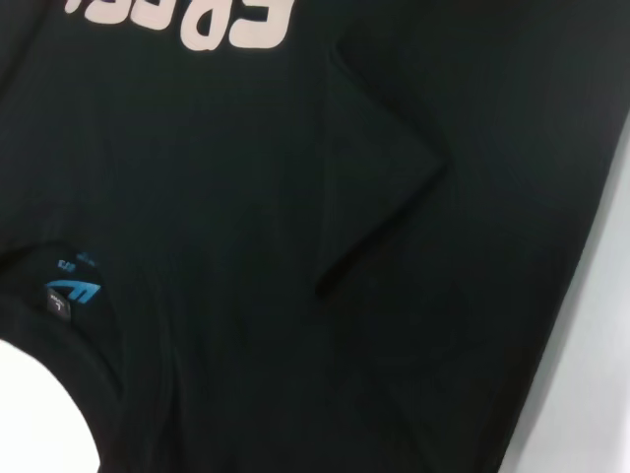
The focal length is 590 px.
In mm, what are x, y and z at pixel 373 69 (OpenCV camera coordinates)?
(22, -71, 251)

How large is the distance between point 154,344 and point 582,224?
0.190 metres

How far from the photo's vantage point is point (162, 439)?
0.264 metres

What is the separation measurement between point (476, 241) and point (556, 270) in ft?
0.093

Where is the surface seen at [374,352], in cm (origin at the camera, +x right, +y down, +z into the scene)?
(2.0, 4.3, 22.6)

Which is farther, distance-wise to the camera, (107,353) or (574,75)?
(107,353)

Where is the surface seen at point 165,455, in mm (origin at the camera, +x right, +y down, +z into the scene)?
(-67, 94, 260)

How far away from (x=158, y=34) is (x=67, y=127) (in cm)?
7.6

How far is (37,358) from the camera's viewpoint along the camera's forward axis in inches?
12.42

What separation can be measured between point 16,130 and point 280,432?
25.4 cm

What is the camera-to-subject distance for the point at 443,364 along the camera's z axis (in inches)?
8.36

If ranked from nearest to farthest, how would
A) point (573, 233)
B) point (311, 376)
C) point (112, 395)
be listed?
point (573, 233) < point (311, 376) < point (112, 395)

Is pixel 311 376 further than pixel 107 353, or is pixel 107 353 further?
pixel 107 353

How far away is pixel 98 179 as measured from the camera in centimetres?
32.0

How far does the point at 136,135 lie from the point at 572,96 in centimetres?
21.1

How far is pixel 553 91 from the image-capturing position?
8.39 inches

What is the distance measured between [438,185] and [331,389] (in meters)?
0.088

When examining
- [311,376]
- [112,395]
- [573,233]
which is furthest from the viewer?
[112,395]

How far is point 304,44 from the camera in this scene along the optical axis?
272mm

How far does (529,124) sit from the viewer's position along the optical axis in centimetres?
21.5

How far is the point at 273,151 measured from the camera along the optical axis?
268mm

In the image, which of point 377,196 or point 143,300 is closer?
point 377,196

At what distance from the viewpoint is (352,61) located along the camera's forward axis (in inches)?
10.13
